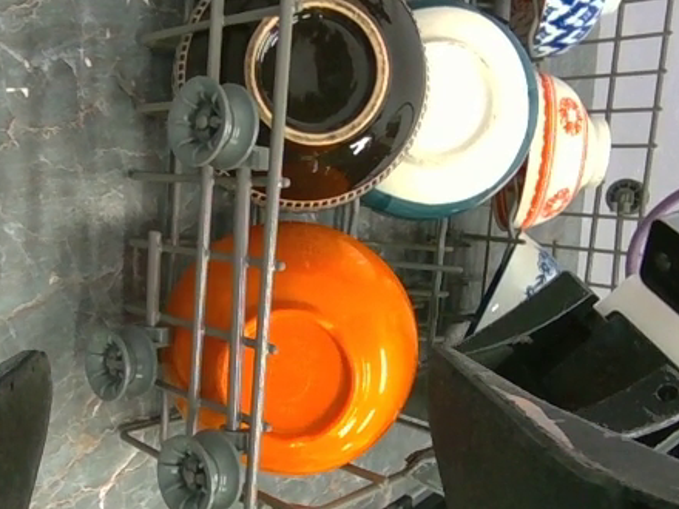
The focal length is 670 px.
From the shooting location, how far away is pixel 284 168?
260 mm

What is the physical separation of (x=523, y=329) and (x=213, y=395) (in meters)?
0.159

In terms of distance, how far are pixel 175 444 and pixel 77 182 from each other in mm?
116

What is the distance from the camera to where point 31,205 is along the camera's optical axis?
0.818 ft

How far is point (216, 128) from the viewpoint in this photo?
0.706 ft

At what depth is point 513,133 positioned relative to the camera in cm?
32.9

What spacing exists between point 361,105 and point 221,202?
88 mm

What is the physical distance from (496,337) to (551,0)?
22.9 cm

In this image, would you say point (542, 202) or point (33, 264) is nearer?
point (33, 264)

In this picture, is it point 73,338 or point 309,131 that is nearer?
point 309,131

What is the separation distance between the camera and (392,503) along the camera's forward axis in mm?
511

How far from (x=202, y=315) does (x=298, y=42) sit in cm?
10.7

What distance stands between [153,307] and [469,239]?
1.007ft

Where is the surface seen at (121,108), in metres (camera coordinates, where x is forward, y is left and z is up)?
(0.278, 0.094, 0.063)

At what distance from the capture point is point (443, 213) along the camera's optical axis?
346mm

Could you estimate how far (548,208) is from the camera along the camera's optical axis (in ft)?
1.528

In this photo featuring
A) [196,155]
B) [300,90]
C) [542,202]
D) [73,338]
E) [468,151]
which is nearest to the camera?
[196,155]

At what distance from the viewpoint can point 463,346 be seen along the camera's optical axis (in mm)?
337

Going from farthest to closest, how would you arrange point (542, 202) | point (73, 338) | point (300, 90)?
1. point (542, 202)
2. point (73, 338)
3. point (300, 90)

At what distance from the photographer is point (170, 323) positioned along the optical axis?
271 millimetres

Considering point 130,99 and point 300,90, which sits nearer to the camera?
point 300,90

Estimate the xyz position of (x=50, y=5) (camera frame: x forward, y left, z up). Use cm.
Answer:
(24.7, 11.2, 9.7)

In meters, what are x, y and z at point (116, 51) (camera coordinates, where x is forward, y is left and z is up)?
(0.273, 0.094, 0.086)
